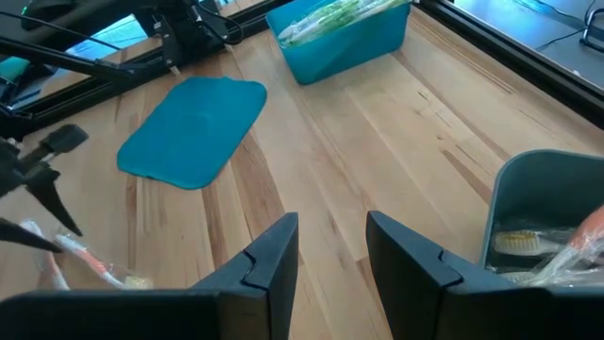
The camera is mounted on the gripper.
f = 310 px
- How far is the toothbrush at (70, 245) from the fingertips, broken down into sideways, up-down and forward-back? Reply in plain English.
- For the jaws to reach the toothbrush at (70, 245), they need to travel 30.0 cm left, 15.8 cm down and 21.5 cm forward.
